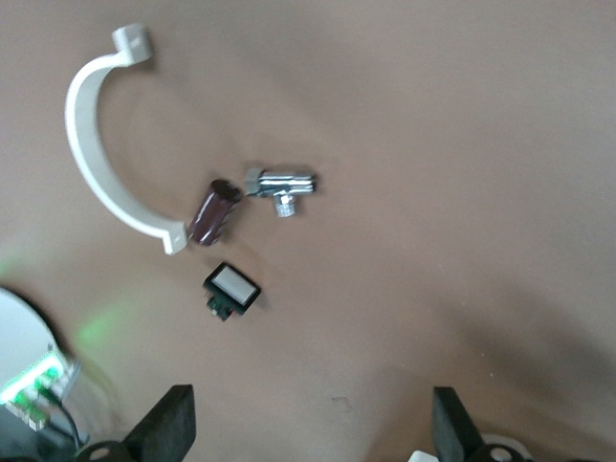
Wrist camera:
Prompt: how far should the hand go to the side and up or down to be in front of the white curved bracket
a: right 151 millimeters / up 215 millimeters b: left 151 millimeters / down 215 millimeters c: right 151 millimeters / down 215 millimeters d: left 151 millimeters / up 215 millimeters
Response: d

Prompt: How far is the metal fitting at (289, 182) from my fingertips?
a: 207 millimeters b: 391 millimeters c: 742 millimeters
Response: a

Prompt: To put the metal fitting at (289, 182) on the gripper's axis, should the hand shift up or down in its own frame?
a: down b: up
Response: b

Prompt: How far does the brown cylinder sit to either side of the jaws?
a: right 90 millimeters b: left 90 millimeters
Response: b

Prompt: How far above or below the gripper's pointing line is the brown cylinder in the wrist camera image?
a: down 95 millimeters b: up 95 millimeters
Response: b

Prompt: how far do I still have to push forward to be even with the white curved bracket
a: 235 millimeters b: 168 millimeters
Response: b

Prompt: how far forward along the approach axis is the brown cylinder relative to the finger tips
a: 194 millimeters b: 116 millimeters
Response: a

